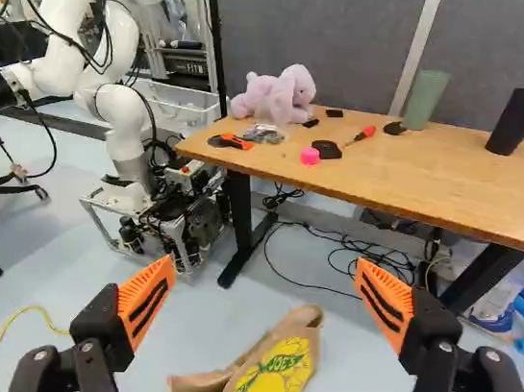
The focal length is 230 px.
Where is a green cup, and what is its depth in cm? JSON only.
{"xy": [425, 101], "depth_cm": 71.5}
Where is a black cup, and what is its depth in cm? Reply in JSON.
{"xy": [516, 121], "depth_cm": 59.6}
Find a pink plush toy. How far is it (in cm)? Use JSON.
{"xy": [276, 94], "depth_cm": 73.5}
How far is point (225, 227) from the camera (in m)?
1.32
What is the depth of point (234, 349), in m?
0.91
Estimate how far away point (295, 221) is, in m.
1.49
